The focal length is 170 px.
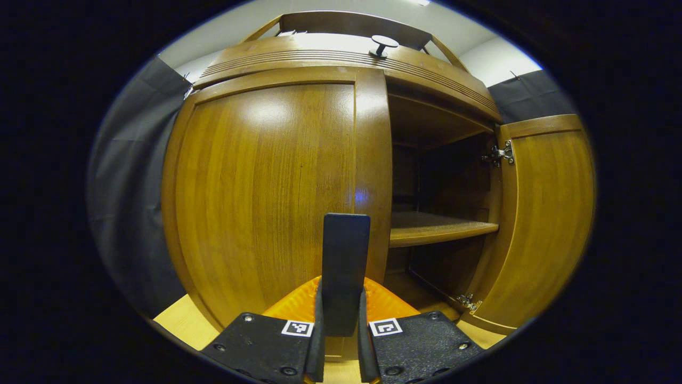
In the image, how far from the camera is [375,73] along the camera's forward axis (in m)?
0.150

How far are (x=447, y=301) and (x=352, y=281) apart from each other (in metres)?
0.430

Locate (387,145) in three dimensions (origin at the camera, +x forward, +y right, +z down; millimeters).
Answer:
(145, 44, -51)

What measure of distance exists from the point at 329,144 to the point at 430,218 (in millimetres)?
333

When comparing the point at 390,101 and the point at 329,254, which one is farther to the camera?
the point at 390,101

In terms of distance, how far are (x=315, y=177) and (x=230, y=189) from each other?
93 millimetres

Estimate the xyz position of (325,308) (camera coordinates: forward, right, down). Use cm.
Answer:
(10.2, -1.0, 9.7)

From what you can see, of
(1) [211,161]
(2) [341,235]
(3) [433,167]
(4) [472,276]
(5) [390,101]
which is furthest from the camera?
(3) [433,167]

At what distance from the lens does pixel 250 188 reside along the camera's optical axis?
15.3 centimetres

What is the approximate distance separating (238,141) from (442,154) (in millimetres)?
473

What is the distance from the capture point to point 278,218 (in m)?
0.155

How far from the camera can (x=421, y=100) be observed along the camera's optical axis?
19.1 cm

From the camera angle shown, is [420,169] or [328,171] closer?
[328,171]

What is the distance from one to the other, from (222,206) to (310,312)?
0.486ft

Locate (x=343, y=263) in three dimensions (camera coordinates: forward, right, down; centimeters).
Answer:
(10.8, 0.3, 5.3)

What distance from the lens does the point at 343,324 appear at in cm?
10.0

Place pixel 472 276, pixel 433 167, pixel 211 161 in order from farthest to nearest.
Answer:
pixel 433 167
pixel 472 276
pixel 211 161

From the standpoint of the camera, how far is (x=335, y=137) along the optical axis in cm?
14.9

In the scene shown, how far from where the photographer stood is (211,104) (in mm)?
137

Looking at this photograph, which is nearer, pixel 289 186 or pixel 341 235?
pixel 341 235

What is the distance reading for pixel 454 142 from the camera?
33.7cm

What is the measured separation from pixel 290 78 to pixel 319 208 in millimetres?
163

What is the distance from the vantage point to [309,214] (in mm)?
153
